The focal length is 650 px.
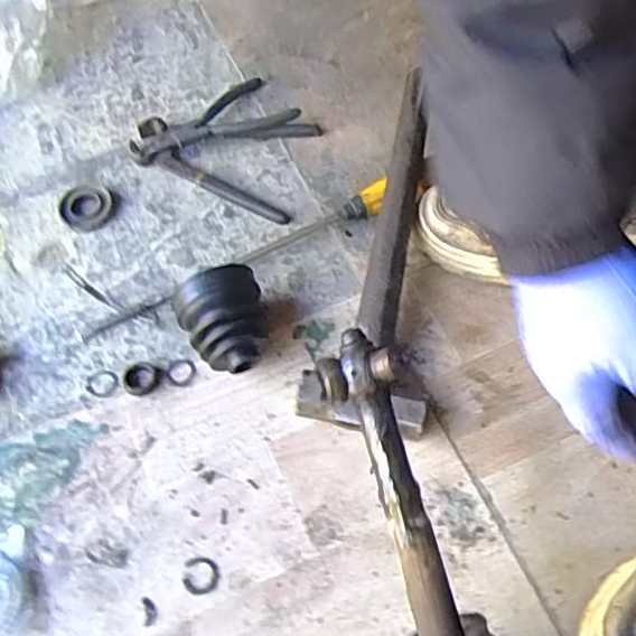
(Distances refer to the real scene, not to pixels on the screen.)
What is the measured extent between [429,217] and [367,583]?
0.33 metres

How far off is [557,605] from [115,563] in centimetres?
34.6

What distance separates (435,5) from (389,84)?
0.52 m

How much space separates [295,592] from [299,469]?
3.81 inches

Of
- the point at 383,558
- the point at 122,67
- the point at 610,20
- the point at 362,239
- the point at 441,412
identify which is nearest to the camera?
the point at 610,20

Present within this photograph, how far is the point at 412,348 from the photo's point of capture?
600mm

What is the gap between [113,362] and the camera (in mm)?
611

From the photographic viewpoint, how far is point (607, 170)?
11.41 inches

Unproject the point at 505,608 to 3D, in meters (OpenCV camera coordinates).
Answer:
(0.143, 0.222, 0.494)

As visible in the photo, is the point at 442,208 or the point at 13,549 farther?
the point at 442,208

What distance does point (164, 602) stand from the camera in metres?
0.51

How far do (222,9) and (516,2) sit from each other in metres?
0.70

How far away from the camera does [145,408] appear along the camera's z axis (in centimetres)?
58.6

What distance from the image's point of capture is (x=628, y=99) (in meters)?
0.28

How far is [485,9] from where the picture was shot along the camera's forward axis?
265 millimetres

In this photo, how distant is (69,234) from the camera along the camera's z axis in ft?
2.27

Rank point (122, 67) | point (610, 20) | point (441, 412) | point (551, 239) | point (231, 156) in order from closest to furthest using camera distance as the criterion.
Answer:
1. point (610, 20)
2. point (551, 239)
3. point (441, 412)
4. point (231, 156)
5. point (122, 67)

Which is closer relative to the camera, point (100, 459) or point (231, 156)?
point (100, 459)

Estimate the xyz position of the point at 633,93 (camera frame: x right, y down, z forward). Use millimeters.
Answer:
(134, -95, 275)

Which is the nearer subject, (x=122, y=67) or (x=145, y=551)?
(x=145, y=551)

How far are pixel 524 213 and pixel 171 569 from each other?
0.39 meters

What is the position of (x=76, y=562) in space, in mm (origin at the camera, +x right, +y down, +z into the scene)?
(-195, 198, 524)

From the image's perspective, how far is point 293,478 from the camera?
548 mm
